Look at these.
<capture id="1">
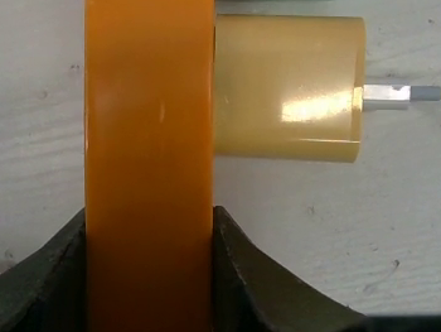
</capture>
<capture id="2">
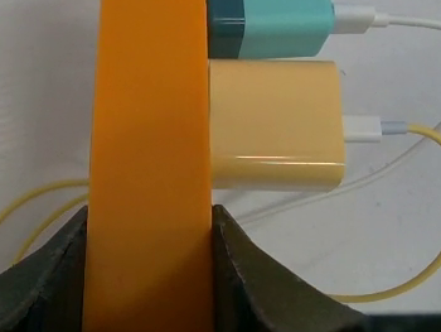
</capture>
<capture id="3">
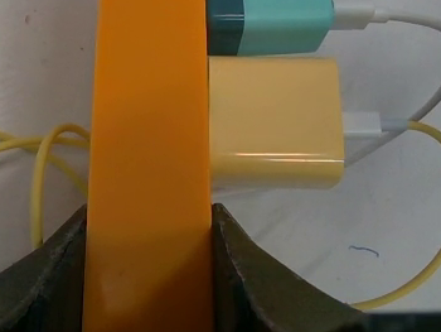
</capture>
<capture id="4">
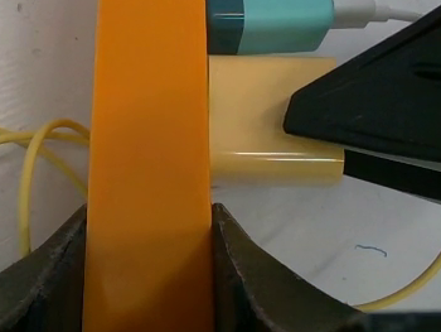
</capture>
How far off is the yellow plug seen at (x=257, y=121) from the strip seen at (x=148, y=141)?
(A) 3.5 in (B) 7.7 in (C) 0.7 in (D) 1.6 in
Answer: (D) 1.6 in
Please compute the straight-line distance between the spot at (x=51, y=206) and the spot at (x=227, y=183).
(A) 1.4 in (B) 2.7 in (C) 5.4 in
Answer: (B) 2.7 in
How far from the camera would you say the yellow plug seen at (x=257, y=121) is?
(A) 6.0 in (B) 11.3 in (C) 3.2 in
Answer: (A) 6.0 in
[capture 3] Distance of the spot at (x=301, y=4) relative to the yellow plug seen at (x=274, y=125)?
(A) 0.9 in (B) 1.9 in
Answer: (B) 1.9 in
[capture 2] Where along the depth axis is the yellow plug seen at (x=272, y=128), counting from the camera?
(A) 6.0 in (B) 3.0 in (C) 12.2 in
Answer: (A) 6.0 in
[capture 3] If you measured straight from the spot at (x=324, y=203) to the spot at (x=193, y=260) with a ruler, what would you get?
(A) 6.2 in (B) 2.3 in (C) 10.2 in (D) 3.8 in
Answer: (A) 6.2 in
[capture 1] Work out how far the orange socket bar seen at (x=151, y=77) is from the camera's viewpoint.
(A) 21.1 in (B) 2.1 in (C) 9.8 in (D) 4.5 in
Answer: (D) 4.5 in
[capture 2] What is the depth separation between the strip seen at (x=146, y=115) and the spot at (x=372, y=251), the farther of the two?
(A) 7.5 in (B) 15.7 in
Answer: (A) 7.5 in
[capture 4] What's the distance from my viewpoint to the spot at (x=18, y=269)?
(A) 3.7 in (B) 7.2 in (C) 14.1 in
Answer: (A) 3.7 in
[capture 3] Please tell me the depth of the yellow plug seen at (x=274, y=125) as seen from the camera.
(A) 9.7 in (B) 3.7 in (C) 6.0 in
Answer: (C) 6.0 in
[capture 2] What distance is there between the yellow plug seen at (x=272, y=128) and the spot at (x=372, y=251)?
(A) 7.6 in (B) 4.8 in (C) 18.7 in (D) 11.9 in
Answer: (A) 7.6 in
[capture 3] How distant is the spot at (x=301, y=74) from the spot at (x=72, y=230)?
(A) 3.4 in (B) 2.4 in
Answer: (A) 3.4 in
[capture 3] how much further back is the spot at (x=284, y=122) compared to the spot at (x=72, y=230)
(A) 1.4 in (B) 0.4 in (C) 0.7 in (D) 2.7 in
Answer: (A) 1.4 in
